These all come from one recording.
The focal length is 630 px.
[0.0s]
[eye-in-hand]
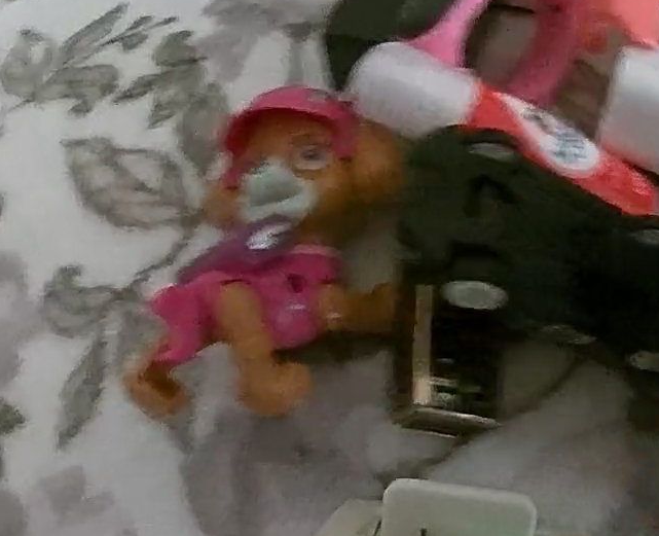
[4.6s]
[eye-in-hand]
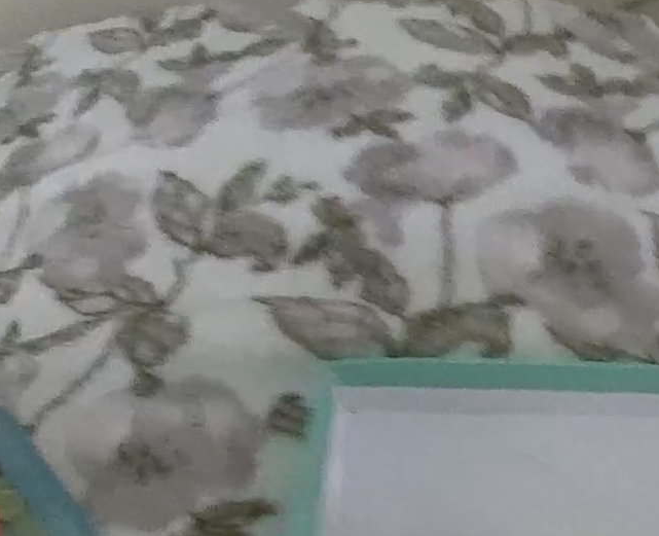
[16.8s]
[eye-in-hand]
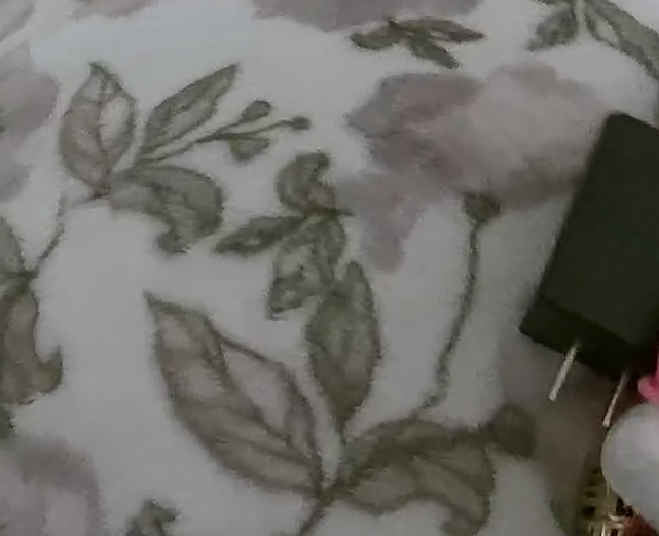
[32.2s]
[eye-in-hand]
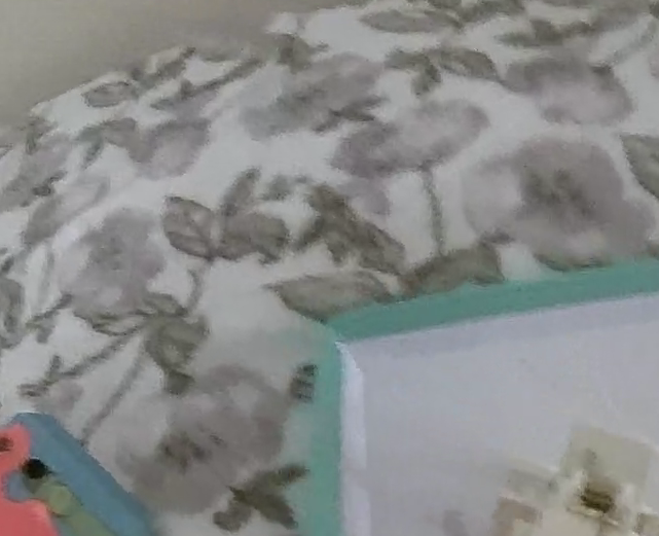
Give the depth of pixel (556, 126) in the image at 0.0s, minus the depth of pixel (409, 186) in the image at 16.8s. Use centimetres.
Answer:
-2.2 cm
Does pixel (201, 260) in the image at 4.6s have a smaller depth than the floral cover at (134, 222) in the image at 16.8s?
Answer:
no
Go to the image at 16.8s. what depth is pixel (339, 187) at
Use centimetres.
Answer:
about 16.2 cm
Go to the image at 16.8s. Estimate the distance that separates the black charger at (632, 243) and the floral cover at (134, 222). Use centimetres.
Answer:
about 12.3 cm
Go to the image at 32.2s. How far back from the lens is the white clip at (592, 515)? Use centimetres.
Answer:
about 12.7 cm
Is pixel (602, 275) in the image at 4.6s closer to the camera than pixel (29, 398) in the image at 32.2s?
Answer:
yes
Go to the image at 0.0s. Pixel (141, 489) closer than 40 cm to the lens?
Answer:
yes
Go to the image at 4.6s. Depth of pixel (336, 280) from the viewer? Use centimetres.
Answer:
about 24.3 cm
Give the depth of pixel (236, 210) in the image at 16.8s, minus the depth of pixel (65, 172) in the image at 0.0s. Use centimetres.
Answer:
-3.1 cm
